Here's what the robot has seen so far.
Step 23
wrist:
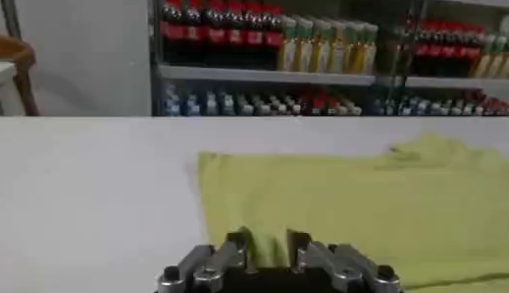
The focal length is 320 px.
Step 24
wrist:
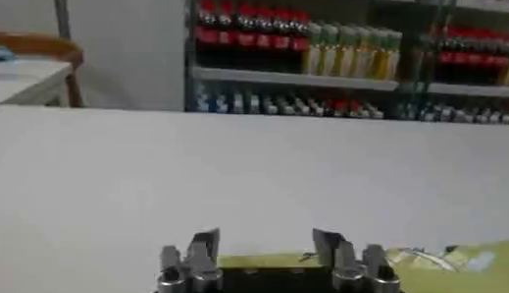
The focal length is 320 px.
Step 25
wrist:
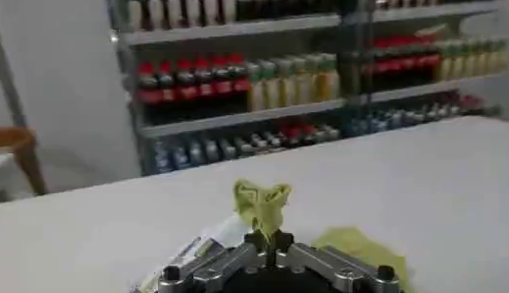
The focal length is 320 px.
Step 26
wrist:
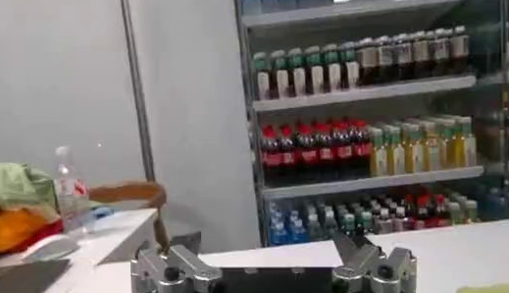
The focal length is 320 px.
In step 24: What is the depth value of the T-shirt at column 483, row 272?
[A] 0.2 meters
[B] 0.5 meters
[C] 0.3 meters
[C]
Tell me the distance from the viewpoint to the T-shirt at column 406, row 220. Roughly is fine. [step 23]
0.3 meters.
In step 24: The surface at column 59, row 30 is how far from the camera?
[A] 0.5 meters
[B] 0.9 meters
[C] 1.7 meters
[C]
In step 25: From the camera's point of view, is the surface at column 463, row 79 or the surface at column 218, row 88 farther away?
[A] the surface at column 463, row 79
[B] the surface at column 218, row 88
[A]
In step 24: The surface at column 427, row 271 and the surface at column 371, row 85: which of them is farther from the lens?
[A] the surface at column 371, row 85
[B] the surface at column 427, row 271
[A]
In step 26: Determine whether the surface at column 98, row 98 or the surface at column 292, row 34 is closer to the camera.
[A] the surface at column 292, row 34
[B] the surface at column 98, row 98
[A]
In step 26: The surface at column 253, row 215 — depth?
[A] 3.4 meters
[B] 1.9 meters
[B]
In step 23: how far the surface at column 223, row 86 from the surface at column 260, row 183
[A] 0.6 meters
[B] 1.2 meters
[B]
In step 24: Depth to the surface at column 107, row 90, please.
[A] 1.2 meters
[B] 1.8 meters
[B]
